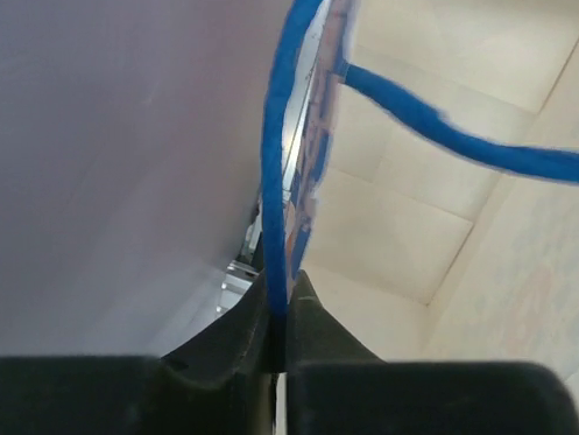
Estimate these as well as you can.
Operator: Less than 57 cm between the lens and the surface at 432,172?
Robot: Yes.
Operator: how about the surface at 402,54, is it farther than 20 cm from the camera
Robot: Yes.
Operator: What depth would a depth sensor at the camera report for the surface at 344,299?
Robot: About 39.9 cm.
